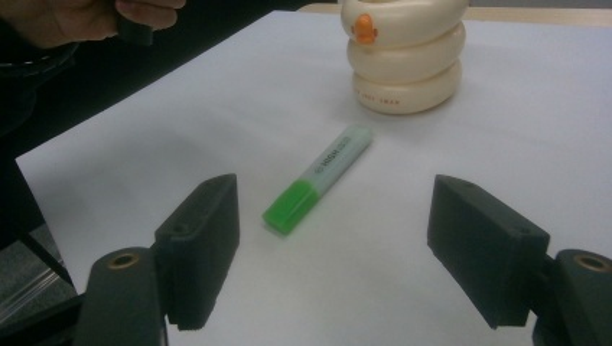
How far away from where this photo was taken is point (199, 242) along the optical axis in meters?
0.068

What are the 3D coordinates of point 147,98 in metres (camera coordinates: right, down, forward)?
(-0.232, -0.110, 0.460)

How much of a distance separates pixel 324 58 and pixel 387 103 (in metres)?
0.170

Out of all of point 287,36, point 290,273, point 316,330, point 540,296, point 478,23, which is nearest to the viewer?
point 540,296

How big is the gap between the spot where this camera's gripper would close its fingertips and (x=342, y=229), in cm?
11.3

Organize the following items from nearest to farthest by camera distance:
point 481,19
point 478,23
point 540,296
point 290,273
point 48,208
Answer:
point 540,296 → point 290,273 → point 48,208 → point 478,23 → point 481,19

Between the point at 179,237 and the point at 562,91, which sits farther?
the point at 562,91

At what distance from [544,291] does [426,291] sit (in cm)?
12.0

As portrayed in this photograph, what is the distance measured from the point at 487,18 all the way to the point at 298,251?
43.1 cm

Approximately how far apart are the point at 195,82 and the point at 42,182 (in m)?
0.225

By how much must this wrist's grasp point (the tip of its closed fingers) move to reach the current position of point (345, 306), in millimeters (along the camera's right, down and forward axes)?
(14, 71, 69)

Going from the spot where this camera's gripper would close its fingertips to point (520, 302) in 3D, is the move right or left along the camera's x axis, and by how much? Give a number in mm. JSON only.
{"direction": "right", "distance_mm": 40}

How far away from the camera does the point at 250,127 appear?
340 millimetres

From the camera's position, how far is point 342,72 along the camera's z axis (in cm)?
37.8

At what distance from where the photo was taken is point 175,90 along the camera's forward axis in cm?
45.6

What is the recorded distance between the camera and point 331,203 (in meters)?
0.237

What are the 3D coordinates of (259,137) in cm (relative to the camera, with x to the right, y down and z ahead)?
(-4.8, -3.6, 32.3)

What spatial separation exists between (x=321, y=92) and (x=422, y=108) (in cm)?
11.9

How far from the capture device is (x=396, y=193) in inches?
9.02

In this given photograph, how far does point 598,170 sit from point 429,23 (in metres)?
0.150

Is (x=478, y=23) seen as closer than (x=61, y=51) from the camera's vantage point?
No

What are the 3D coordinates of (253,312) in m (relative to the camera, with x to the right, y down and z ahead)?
(-0.032, 0.085, 0.191)

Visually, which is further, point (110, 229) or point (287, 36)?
point (287, 36)

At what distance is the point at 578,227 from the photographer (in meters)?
0.181

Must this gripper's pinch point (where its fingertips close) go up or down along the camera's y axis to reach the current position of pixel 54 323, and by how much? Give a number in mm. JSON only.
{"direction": "down", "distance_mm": 22}

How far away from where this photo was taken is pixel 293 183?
0.242 m

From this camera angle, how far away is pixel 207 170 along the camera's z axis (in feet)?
0.993
